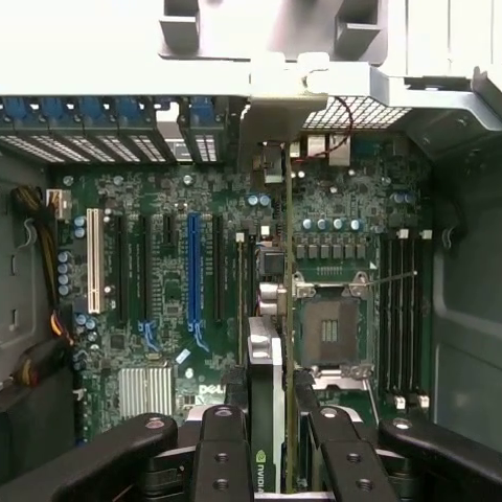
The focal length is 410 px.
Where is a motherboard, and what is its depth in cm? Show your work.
Location: (173, 255)
Opposite edges: (60, 301), (421, 271)
Apparent size = √((421 − 60)² + (301 − 271)²) = 362 px
Real size ≈ 30.9 cm
Distance from the camera = focal length × real size / apparent size = 410 × 30.9 / 362 = 35.0 cm
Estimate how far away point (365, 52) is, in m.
0.37
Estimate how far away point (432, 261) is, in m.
0.36
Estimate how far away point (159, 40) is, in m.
0.36
